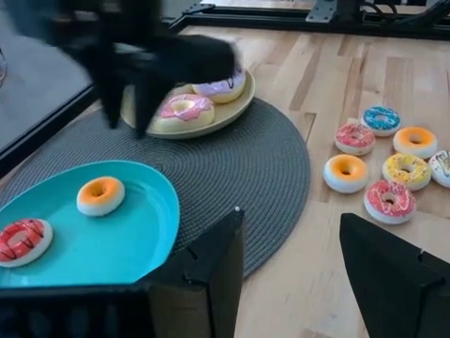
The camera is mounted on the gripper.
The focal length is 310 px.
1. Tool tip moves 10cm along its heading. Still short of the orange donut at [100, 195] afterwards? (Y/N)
Y
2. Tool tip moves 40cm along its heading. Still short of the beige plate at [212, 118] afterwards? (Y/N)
N
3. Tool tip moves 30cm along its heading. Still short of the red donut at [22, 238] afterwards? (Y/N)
N
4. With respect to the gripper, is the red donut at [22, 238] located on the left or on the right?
left
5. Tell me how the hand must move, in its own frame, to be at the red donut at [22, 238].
left: 24.5cm, down: 10.2cm, forward: 14.9cm
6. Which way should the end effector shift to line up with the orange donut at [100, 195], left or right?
left
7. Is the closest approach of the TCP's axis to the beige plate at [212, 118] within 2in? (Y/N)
N
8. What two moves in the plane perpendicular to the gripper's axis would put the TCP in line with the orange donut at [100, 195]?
left: 18.9cm, down: 7.8cm
